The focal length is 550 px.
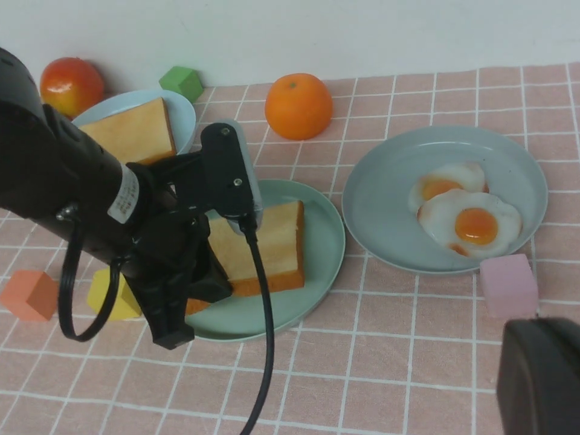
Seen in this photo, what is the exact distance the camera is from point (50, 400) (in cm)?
48.5

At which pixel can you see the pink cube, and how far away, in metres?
(508, 284), 0.408 metres

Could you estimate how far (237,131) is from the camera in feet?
1.172

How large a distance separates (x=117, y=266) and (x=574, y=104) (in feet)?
1.570

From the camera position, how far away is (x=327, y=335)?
45.8cm

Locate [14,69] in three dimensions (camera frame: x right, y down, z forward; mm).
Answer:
(-137, -74, 285)

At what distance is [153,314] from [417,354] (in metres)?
0.204

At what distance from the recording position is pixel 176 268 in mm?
372

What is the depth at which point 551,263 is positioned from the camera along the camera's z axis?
17.62 inches

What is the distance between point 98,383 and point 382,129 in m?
0.383

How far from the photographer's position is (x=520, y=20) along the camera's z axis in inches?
22.75

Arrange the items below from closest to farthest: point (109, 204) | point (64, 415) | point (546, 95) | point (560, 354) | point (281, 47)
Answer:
point (560, 354) → point (109, 204) → point (64, 415) → point (546, 95) → point (281, 47)

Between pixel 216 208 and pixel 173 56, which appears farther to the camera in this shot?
pixel 173 56

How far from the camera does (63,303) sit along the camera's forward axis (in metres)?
0.347

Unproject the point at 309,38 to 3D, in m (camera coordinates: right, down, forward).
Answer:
(0.024, -0.212, 0.653)

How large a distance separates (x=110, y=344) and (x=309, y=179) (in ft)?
0.831

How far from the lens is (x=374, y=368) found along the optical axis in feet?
1.402

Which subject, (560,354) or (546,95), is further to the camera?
(546,95)
